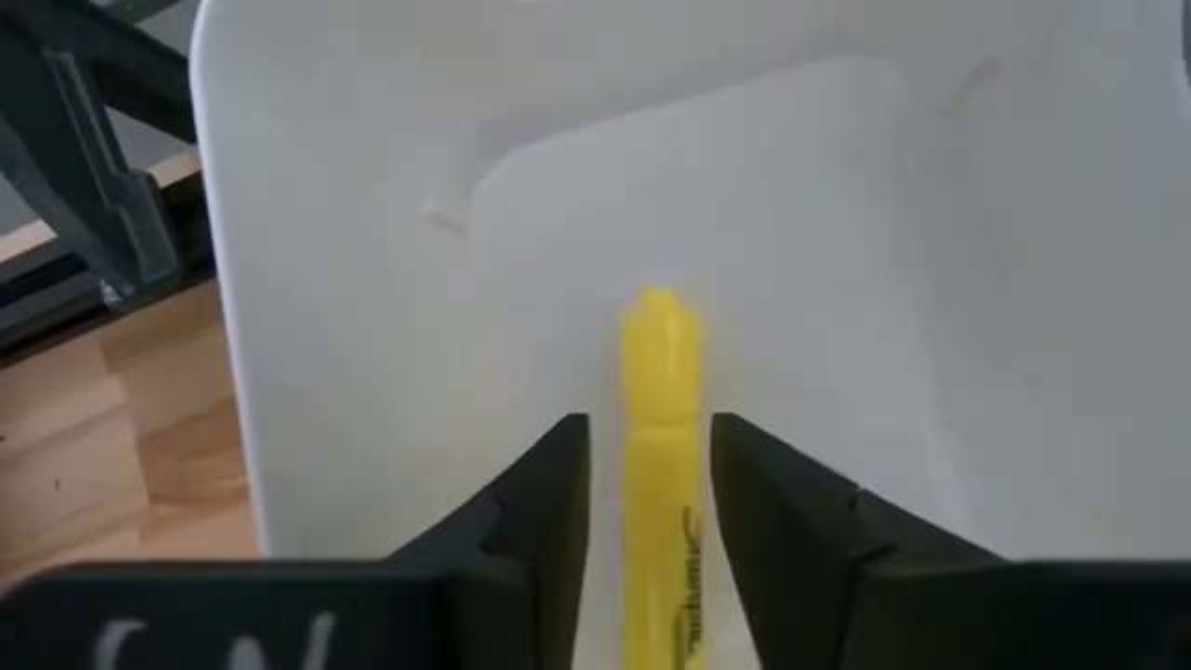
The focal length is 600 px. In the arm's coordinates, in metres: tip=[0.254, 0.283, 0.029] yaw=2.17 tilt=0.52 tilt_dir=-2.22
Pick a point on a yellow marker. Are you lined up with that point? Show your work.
Yellow marker: pixel (663, 428)
Going straight down, the gripper lands at: (659, 444)
Error right in the image ≈ 0.001 m
Error up in the image ≈ 0.003 m
Image right, in the arm's axes = (cos(yaw), sin(yaw)) = (cos(2.17), sin(2.17)) = (-0.564, 0.826)
Image up, in the arm's axes = (-sin(yaw), cos(yaw)) = (-0.826, -0.564)
Move = error right × image right + error up × image up = 0.001 × (-0.564, 0.826) + 0.003 × (-0.826, -0.564) = (-0.003, -0.001) m
Target = tip + move = (0.254, 0.283) + (-0.003, -0.001) = (0.251, 0.282) m
Length of the move = √((-0.003)² + (-0.001)²) = 0.003 m
Lined up (within 0.02 m)? 0.003 < 0.02, so yes
